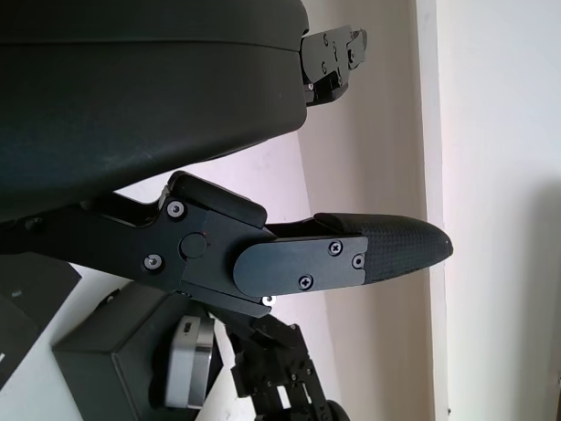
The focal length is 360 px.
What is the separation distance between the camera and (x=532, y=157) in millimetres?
560

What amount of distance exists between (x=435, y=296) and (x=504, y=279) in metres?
0.125

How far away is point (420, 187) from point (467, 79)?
7.16 inches

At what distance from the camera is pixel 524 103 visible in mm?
538

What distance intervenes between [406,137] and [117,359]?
55.8cm

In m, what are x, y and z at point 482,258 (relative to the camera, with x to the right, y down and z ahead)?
(0.358, 0.086, 0.636)

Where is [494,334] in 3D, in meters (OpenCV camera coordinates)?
(0.404, 0.234, 0.678)

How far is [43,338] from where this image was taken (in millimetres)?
158

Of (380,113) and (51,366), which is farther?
(380,113)

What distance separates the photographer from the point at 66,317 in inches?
6.72

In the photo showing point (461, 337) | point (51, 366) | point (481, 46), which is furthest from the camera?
point (461, 337)

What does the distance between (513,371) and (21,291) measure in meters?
0.836

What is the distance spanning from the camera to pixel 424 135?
57.4 centimetres

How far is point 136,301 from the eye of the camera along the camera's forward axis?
0.189 metres

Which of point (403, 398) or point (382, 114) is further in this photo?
point (403, 398)

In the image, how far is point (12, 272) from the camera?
114mm

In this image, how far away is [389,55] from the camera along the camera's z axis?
1.848 feet

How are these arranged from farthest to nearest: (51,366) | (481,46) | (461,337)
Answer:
(461,337) → (481,46) → (51,366)

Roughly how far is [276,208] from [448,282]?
1.276 feet

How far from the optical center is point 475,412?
2.453ft

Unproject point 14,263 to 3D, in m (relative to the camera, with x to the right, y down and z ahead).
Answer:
(-0.087, 0.017, 0.115)

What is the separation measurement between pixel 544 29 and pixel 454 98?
13.8 centimetres

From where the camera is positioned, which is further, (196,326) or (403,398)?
(403,398)
